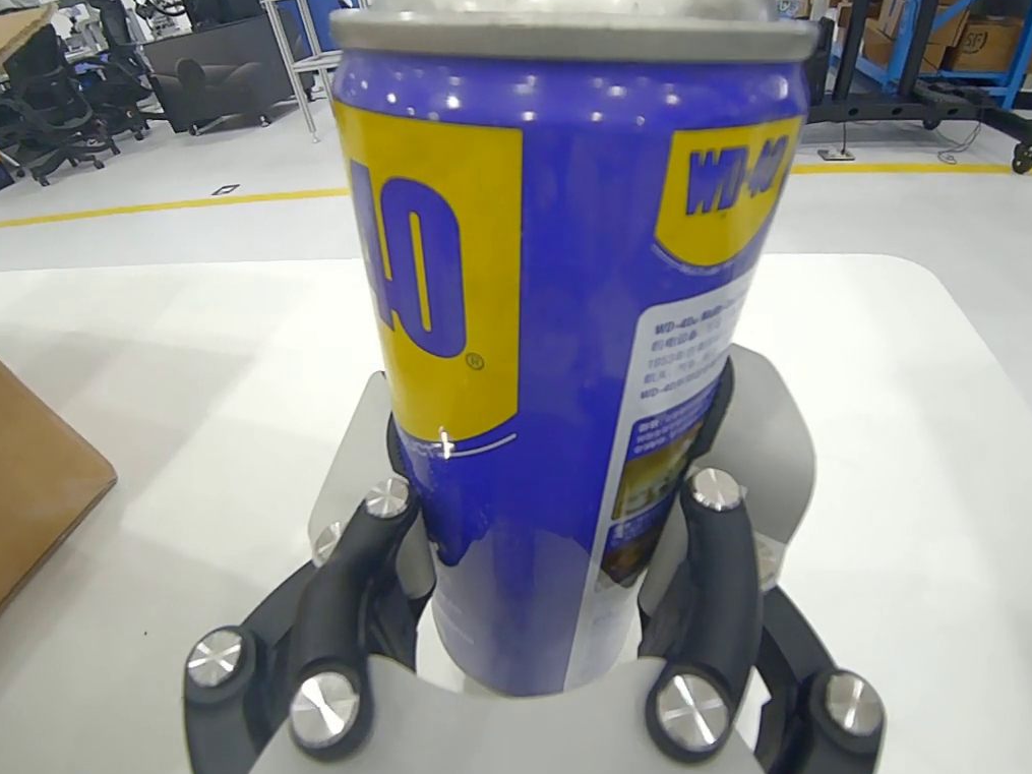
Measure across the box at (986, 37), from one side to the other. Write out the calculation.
Physical size ≈ 23.6 cm
Opposite edges: (985, 71), (988, 17)
Size in the image = √((988 − 985)² + (71 − 17)²) = 54 px
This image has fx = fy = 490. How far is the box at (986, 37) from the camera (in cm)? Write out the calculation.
Depth = focal length × physical size / size in the image = 490 × 23.6 / 54 = 214.1 cm
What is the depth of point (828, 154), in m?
1.937
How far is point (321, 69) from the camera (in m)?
3.001
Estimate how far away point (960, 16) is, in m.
2.008
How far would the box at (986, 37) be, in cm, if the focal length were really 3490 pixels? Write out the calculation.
Depth = focal length × physical size / size in the image = 3490 × 23.6 / 54 = 1525.3 cm
